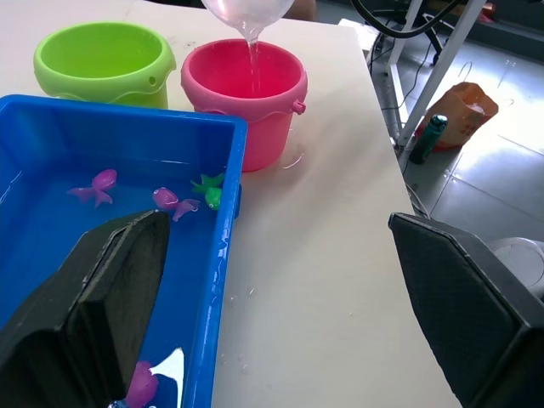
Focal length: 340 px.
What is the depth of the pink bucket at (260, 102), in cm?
32.6
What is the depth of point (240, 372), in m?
0.214
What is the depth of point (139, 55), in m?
0.331
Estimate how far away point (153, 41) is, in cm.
31.6
